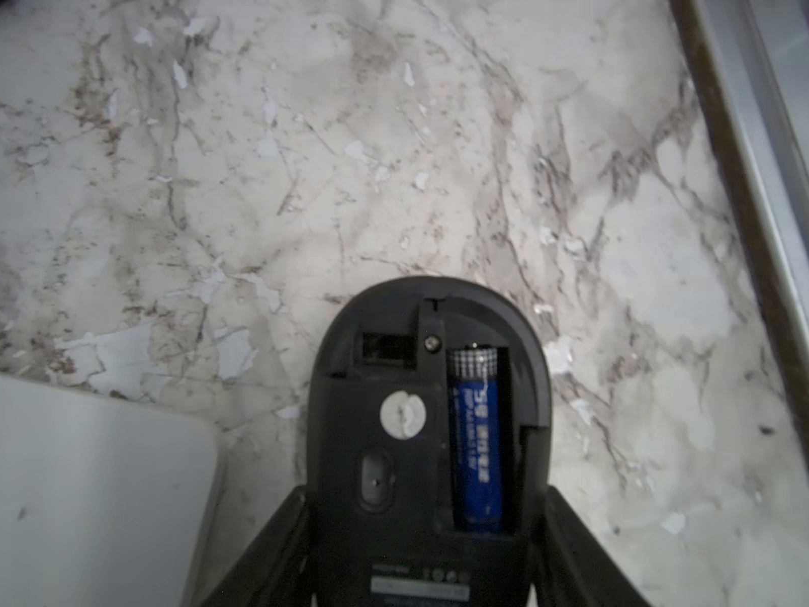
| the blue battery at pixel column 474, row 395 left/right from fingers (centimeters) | right 1.3 |
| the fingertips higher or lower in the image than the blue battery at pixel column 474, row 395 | lower |
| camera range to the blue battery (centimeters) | 8.0 |
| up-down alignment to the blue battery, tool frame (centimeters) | up 3.5 |
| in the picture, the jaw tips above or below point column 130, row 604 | above |
